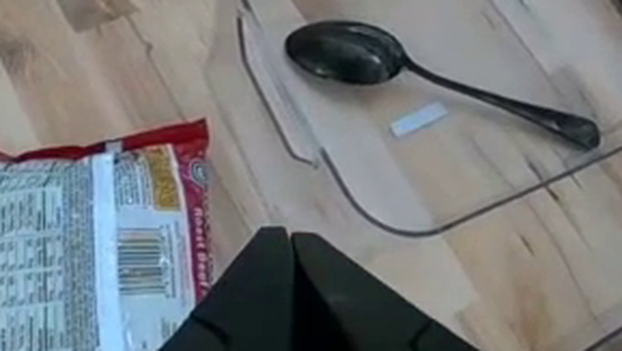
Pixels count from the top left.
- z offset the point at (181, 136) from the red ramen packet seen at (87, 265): 5.5 cm
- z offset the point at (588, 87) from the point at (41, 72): 11.4 cm
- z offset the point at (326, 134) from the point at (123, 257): 10.2 cm
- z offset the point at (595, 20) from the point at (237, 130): 11.5 cm
